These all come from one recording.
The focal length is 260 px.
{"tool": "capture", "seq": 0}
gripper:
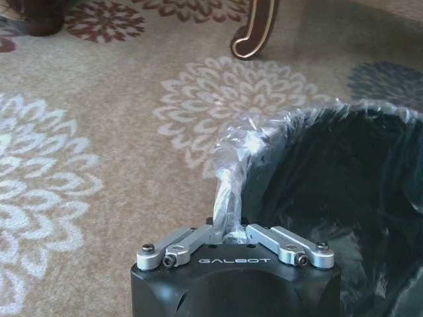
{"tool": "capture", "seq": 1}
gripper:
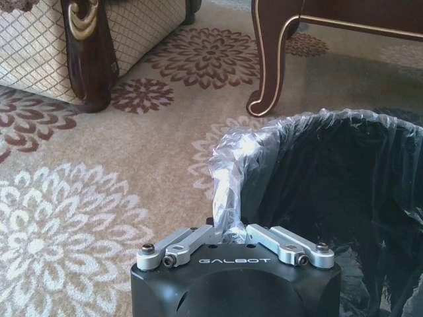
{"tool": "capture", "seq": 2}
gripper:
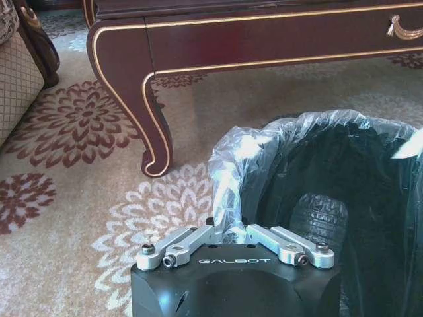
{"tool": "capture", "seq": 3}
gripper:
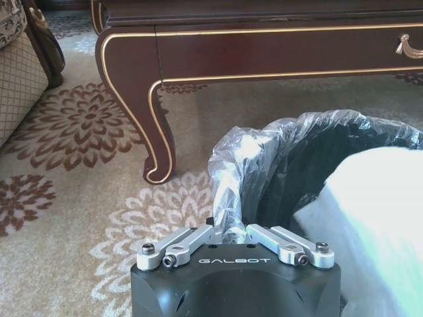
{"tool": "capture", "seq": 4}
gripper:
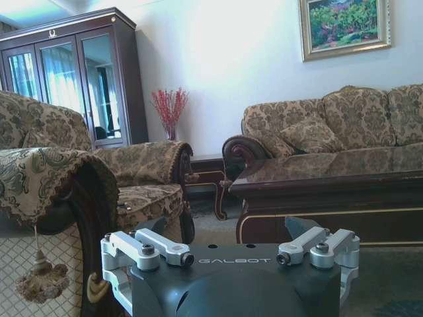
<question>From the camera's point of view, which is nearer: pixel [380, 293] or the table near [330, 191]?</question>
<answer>table near [330, 191]</answer>
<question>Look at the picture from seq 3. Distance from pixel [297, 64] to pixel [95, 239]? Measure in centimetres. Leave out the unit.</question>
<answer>61.9</answer>
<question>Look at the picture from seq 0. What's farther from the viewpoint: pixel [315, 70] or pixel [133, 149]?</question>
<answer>pixel [315, 70]</answer>
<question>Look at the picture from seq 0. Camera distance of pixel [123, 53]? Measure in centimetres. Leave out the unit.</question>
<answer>67.3</answer>
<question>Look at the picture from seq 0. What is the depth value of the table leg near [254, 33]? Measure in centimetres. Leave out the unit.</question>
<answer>67.2</answer>
